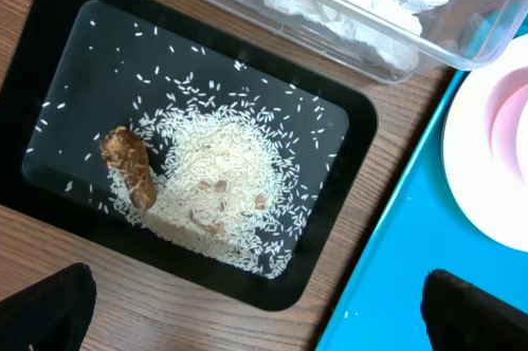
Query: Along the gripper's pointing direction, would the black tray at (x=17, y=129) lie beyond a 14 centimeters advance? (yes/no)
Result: Yes.
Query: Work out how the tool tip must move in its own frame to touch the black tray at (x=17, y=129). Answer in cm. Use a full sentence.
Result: You'd move 19.7 centimeters to the left, 2.6 centimeters down and 18.8 centimeters forward.
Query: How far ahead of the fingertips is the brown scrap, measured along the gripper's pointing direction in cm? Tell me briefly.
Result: About 16.7 centimeters along the axis.
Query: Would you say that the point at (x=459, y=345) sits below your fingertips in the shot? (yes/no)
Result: Yes.
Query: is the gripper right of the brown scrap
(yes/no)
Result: Yes.
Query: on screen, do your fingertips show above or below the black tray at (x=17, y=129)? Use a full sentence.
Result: In the photo, the fingertips are below the black tray at (x=17, y=129).
